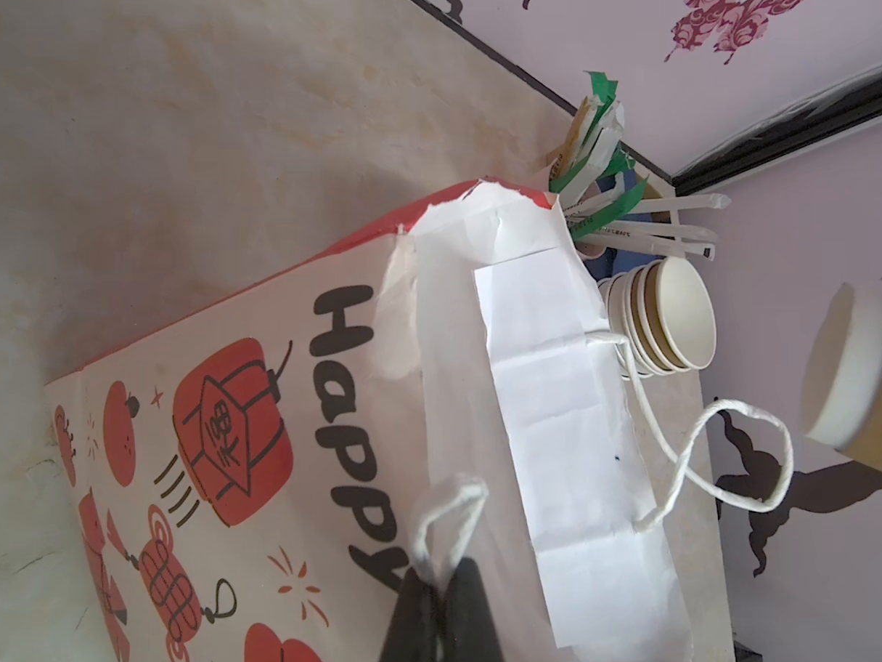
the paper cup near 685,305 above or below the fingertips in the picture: Above.
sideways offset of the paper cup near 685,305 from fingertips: Right by 204 millimetres.
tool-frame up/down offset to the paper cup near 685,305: Down by 80 millimetres.
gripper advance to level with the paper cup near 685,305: 293 millimetres.
